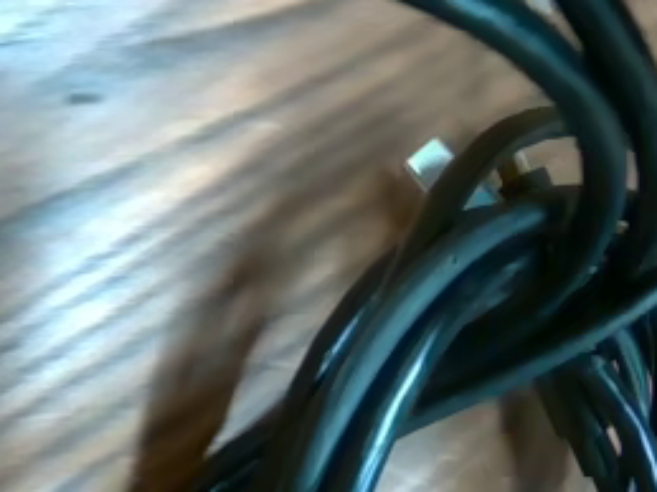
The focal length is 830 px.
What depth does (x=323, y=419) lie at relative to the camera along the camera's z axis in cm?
9.0

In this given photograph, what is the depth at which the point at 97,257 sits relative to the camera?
0.115 m

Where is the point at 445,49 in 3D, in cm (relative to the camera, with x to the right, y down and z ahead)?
(2.0, -3.4, 14.4)

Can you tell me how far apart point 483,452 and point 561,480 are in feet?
0.071

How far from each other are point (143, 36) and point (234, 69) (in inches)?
0.57

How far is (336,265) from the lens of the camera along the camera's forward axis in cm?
13.4

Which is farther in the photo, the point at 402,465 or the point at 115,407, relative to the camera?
the point at 402,465

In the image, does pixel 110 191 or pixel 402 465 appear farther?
pixel 402 465

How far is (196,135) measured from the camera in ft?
0.402

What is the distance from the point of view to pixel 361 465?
0.089 meters

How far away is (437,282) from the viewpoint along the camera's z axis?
97 mm

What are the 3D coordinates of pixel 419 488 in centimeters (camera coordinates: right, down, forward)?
(1.6, 4.3, 14.3)

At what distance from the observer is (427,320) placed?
0.318 ft

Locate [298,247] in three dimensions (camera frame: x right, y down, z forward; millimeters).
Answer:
(-5, 0, 131)

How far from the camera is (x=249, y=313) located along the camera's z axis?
0.127m

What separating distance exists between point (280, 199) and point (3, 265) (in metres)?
0.042

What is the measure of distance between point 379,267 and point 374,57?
1.44 inches

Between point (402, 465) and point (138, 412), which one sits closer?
point (138, 412)

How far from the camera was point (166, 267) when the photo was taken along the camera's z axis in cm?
12.0

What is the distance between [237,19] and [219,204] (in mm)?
28

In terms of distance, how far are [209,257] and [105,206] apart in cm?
1.7
